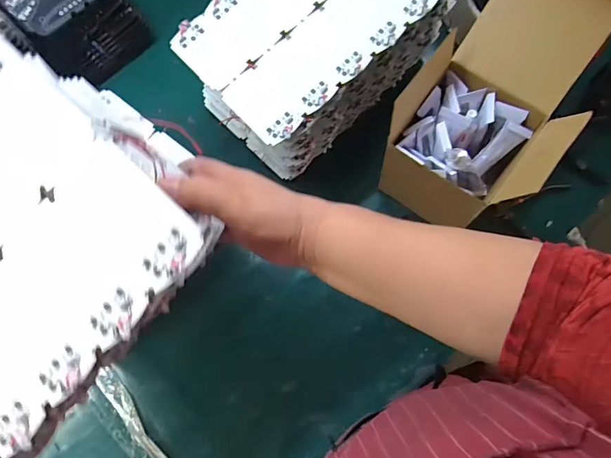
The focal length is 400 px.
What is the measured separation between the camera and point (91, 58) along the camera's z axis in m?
0.645

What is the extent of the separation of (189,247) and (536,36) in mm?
479

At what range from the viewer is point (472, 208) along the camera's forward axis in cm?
45.5

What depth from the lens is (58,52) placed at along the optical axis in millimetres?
610

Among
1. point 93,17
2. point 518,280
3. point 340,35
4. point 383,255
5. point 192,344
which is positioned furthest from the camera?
point 93,17

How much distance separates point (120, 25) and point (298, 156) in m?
0.356

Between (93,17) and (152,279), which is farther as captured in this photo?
(93,17)

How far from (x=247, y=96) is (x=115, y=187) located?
23.5cm

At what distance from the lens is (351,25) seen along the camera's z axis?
0.460 metres

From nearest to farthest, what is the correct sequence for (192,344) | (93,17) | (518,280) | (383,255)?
(518,280), (383,255), (192,344), (93,17)

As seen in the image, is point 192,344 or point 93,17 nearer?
point 192,344

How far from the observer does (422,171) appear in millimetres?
464

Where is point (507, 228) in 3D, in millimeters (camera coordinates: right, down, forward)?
(293, 0, 557)

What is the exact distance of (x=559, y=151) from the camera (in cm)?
39.9

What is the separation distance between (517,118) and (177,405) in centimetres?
57.2

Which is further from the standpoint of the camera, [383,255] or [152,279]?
[383,255]

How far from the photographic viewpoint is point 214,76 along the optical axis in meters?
0.465

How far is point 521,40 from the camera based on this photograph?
0.489 metres

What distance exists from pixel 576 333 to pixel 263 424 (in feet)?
1.351

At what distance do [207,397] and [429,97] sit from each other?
48.4 centimetres

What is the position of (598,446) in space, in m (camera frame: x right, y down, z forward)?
(0.119, 0.088, 0.145)

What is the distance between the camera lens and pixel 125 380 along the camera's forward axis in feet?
1.790

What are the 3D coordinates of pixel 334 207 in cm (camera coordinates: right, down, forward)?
(2.3, -1.5, 30.4)
